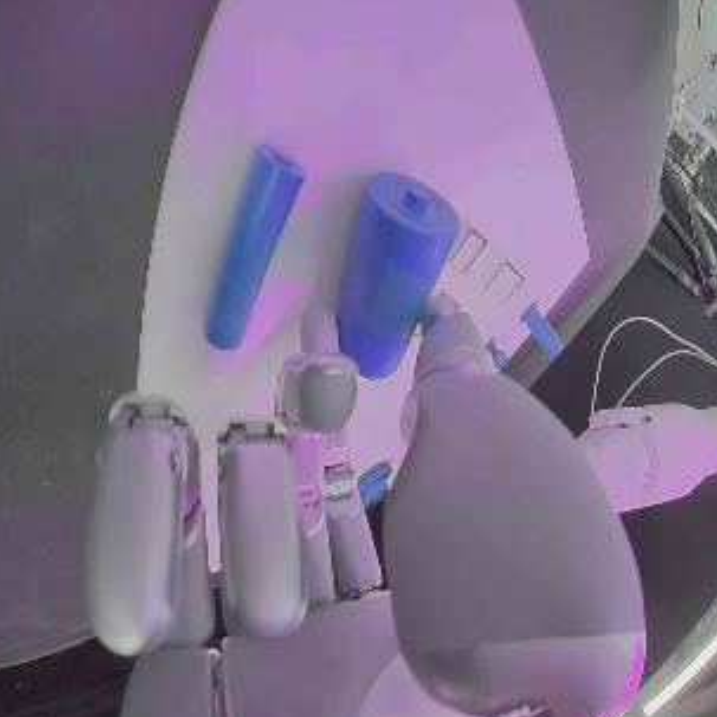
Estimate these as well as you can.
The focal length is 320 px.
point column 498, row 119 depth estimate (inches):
4.5
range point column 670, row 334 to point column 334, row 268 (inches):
31.6
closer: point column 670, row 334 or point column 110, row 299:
point column 110, row 299
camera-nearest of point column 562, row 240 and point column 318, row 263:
point column 318, row 263
